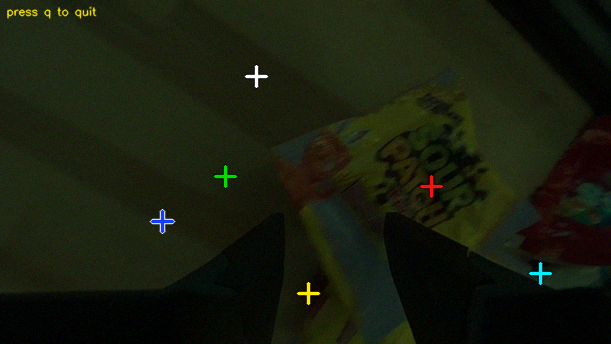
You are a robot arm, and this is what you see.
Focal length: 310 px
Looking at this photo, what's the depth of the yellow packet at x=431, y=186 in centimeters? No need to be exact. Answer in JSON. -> {"value_cm": 11}
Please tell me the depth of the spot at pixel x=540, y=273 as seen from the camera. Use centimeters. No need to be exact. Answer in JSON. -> {"value_cm": 14}
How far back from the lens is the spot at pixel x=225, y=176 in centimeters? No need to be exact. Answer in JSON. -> {"value_cm": 11}
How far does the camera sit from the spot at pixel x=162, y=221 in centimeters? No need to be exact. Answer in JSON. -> {"value_cm": 11}
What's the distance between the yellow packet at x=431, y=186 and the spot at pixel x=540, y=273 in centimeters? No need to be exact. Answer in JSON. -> {"value_cm": 8}
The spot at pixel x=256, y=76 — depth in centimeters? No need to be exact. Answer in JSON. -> {"value_cm": 11}
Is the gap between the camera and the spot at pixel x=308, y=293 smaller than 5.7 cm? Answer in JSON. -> {"value": false}
